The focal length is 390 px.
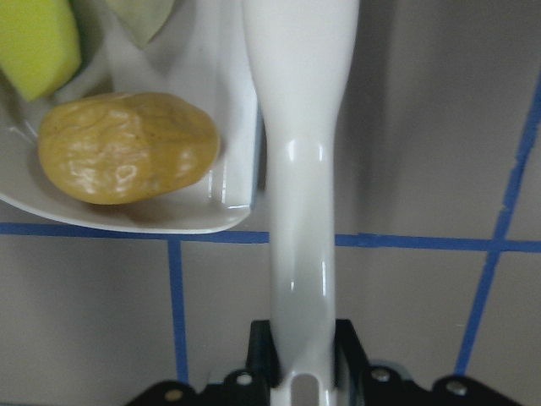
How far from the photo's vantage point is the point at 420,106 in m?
0.250

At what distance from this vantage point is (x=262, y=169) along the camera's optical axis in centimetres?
26.8

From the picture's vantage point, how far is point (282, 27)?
0.127 metres

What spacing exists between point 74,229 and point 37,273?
5.5cm

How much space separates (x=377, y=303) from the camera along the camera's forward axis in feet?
1.014

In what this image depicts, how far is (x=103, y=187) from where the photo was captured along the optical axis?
0.630 feet

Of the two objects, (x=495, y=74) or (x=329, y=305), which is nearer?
(x=329, y=305)

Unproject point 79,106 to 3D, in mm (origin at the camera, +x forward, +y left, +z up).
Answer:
(189, 95, 45)

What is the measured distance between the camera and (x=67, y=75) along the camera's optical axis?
0.206m

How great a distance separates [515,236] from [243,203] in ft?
0.652

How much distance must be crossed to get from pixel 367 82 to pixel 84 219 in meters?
0.182

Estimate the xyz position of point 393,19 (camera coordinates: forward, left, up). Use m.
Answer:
(0.231, -0.070, 0.107)

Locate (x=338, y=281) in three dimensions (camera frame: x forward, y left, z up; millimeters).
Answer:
(302, -49, -63)

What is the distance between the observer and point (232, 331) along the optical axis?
0.324m

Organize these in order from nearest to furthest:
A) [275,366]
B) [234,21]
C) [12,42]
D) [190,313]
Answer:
[275,366], [12,42], [234,21], [190,313]

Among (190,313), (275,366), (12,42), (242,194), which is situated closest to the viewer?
(275,366)

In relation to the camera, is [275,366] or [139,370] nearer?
[275,366]

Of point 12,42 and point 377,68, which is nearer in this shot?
point 12,42

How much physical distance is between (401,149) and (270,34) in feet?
0.523

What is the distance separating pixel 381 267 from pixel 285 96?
0.660 ft

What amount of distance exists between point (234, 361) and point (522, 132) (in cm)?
28.1

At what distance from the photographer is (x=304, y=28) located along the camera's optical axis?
12.8 cm

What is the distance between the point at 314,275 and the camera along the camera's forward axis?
0.139 m
